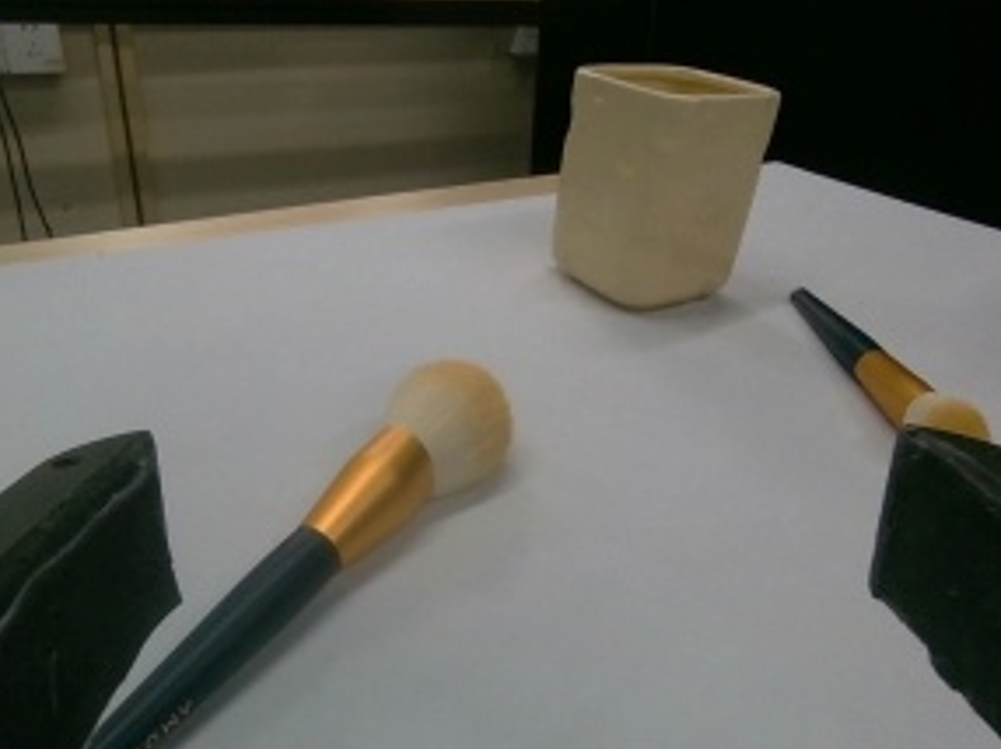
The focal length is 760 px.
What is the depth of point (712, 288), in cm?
41.2
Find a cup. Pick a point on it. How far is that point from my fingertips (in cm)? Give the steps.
Where the fingertips would meet: pixel (510, 461), depth ≈ 11.4 cm
Cup: pixel (673, 124), depth ≈ 34.3 cm
Forward = object depth − fingertip depth = 34.3 − 11.4 = 22.9 cm
Right of the fingertips ≈ 9.4 cm
Down from the fingertips ≈ -13.7 cm
Straight-line distance = √(forward² + right² + down²) = √(22.9² + 9.4² + (-13.7)²) = 28.3 cm
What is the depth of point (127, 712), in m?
0.171
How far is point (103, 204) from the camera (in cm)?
142.3
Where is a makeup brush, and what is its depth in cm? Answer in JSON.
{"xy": [435, 449], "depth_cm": 24.1}
